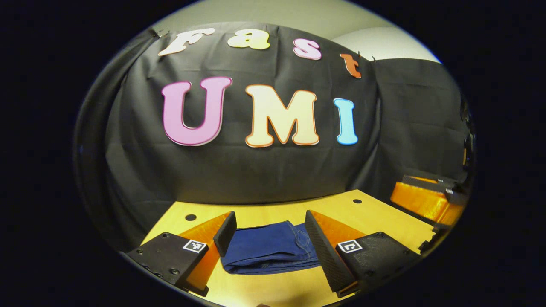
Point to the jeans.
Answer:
(271, 248)

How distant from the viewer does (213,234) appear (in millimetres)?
66

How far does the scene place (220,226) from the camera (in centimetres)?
8.0

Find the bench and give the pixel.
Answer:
[375,215]
